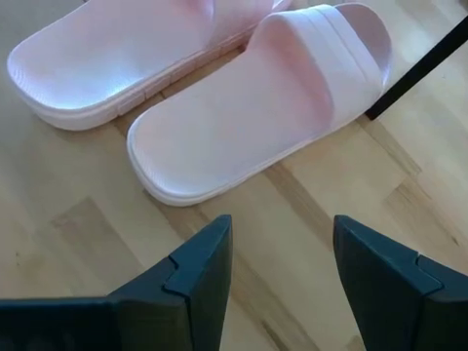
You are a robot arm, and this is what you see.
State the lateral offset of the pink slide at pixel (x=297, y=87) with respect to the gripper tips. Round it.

For the pink slide at pixel (x=297, y=87): 2cm to the right.

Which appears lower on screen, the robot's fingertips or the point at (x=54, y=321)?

The point at (x=54, y=321) is lower in the frame.

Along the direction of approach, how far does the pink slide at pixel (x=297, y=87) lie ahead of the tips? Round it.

Approx. 16cm.

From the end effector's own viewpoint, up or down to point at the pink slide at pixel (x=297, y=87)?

Camera frame says up.

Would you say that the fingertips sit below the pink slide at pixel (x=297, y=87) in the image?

Yes.

